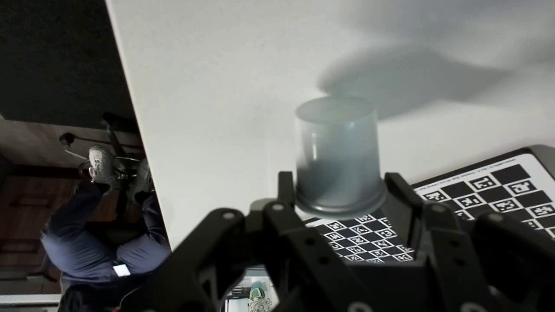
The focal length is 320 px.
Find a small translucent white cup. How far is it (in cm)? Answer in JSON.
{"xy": [341, 192], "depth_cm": 14.5}
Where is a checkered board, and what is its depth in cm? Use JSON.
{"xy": [507, 186], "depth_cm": 25.8}
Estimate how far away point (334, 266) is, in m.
0.084
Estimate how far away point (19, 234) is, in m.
2.122
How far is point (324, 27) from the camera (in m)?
0.126
